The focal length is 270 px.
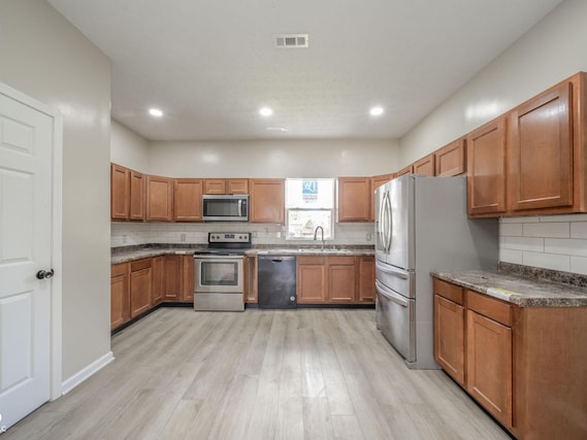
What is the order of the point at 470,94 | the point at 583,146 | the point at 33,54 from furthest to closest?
the point at 470,94, the point at 33,54, the point at 583,146

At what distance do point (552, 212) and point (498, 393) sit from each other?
1.19 metres

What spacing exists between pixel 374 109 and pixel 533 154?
2.19 metres

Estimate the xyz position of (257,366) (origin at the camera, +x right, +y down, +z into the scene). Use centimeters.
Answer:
(-35, 138, 256)

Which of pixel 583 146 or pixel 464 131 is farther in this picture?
pixel 464 131

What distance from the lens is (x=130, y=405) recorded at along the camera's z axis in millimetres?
1968

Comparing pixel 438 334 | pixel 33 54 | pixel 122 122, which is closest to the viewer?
pixel 33 54

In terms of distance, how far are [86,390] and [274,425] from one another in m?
1.57

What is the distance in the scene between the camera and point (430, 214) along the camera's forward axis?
8.55 feet

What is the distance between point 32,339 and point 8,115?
1.48m

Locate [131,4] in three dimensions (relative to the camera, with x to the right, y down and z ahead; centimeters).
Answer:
(-116, -155, 193)

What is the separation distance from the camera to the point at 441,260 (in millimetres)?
2587

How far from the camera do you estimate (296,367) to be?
100 inches

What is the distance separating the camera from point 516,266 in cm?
237

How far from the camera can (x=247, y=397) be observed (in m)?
2.09

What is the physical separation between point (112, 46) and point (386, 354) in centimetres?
393

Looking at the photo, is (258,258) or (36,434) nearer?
(36,434)

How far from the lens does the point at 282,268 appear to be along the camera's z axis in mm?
4403

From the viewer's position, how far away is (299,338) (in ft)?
10.6

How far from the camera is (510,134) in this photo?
204 centimetres

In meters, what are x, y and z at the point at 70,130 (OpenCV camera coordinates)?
(-1.77, -0.71, 2.12)

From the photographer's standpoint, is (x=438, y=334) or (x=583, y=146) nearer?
(x=583, y=146)

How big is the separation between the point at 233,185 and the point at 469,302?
3778mm
